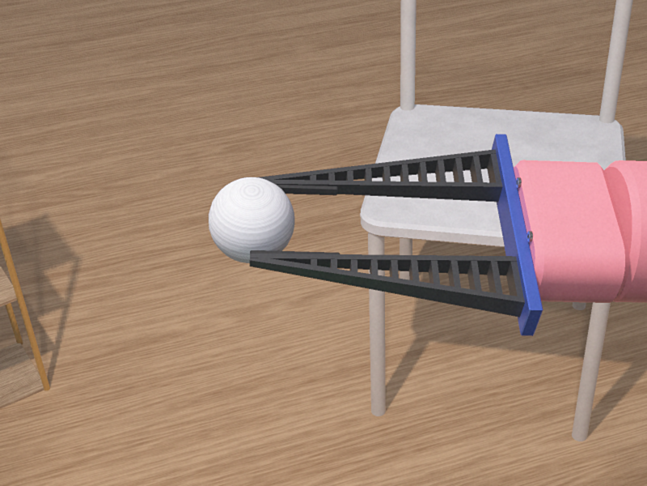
Query: How far back from the lens is the surface at [127, 247] in feet?
Result: Approx. 7.7 feet
Query: Is the ball @ [251, 218] or is the surface at [170, 113] the farther one from the camera?
Result: The surface at [170, 113]
Query: Given the surface at [643, 314] and the surface at [468, 295], return the one closer to the camera.
Result: The surface at [468, 295]
Query: What's the length of the vector from the ball @ [251, 218] to the surface at [468, 295] in feet?
Result: Approx. 0.3 feet
Query: What is the depth value of the surface at [513, 327] in feet?
Result: Approx. 6.7 feet
Query: In this picture, how far from the camera is the surface at [109, 339] in feet?
Result: Approx. 6.8 feet
Query: The surface at [568, 308] — depth in feet?
Result: Approx. 6.8 feet
